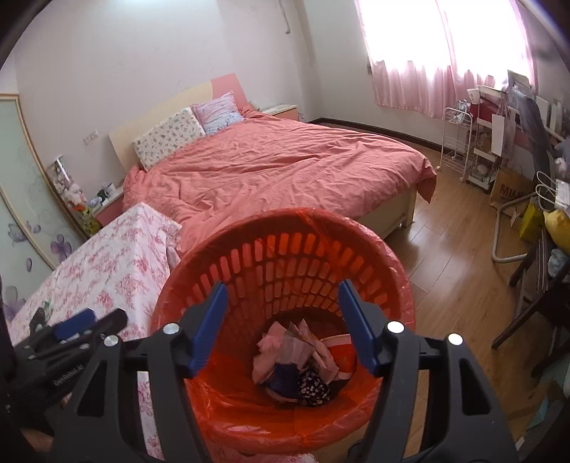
The spot at (278, 359) has a depth from the camera of 12.9in.
The z-distance from the camera to the spot at (320, 373) is 12.1in.
The depth offset of the spot at (260, 163) relative to the spot at (323, 215) is 31.7in.
